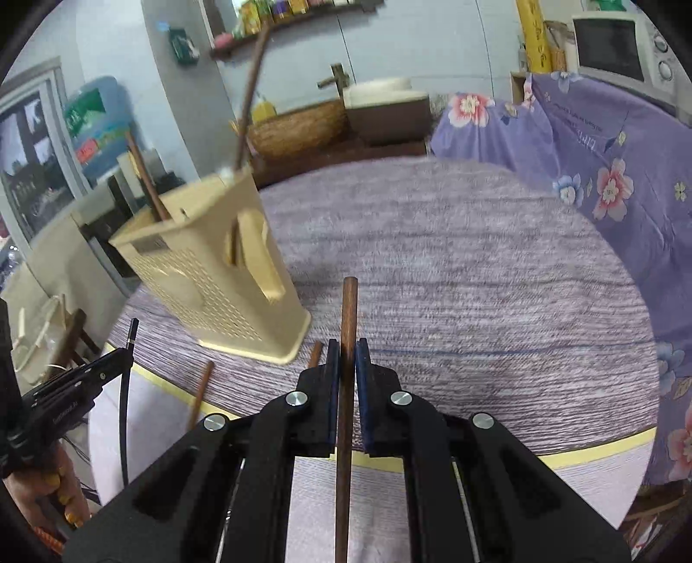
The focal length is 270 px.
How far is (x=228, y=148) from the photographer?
1.002 meters

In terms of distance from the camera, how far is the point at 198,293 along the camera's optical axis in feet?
0.574

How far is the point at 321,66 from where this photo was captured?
0.849 metres

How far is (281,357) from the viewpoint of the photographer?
225 millimetres

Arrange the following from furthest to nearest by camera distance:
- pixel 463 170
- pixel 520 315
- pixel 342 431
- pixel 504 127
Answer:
1. pixel 504 127
2. pixel 463 170
3. pixel 520 315
4. pixel 342 431

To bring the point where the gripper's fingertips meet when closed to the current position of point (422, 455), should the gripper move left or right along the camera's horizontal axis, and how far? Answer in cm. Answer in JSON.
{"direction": "right", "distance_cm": 1.6}

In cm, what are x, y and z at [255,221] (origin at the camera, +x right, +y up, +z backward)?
(-6.4, 4.1, -17.5)

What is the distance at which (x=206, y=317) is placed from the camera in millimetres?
207

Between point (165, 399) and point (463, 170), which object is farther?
point (463, 170)

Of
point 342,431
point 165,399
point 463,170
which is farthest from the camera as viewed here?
point 463,170

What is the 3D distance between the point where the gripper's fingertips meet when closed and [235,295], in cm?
8.8

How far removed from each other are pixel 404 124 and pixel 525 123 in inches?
14.21

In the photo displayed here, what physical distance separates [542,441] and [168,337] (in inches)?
15.96

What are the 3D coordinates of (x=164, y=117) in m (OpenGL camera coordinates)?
(-0.668, 0.593, -0.665)

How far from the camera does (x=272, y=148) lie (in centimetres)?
75.0

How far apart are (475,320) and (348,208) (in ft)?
0.890

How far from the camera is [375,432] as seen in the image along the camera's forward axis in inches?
2.49

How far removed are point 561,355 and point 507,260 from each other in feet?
0.404

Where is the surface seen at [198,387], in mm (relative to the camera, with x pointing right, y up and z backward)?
(-149, -109, -221)

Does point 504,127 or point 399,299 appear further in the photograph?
point 504,127

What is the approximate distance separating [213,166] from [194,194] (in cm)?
91.3

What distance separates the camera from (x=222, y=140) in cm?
95.4

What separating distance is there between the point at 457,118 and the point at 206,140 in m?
0.918

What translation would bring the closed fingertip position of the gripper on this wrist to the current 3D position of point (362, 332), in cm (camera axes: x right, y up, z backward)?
(1.2, -1.1, -10.3)

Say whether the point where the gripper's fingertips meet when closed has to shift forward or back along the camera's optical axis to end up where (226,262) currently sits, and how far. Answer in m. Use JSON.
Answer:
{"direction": "forward", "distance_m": 0.022}

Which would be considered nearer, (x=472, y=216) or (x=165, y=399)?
(x=165, y=399)

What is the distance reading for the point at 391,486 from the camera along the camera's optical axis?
0.433 ft
